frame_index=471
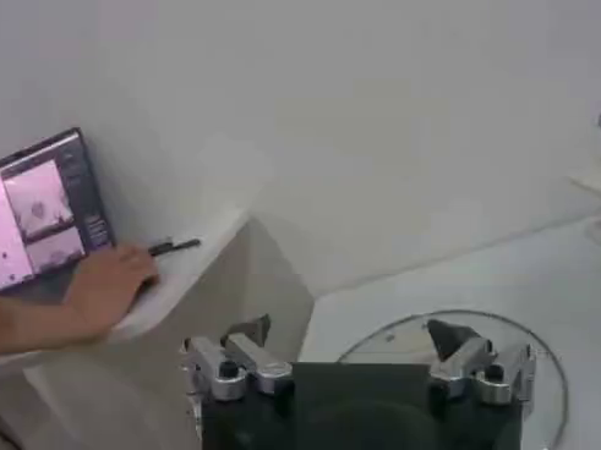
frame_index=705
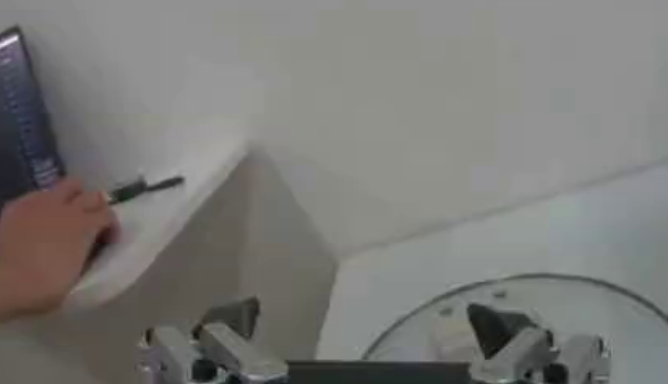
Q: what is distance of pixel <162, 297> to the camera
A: approximately 33.4 in
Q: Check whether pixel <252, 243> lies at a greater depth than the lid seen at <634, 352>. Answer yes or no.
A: yes
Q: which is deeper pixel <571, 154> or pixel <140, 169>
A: pixel <140, 169>
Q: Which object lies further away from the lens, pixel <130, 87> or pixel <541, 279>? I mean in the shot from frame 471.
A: pixel <130, 87>
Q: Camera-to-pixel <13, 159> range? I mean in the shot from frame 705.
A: approximately 28.8 in
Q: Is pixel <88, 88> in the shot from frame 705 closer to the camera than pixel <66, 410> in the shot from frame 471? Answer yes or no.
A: yes
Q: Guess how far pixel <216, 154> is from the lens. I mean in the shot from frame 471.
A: approximately 29.0 in
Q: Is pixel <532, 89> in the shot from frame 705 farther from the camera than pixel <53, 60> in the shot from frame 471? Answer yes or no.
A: no
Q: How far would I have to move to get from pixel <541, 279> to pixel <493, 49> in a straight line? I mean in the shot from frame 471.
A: approximately 13.6 in
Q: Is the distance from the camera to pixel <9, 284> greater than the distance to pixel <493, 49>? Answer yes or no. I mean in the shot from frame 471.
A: yes
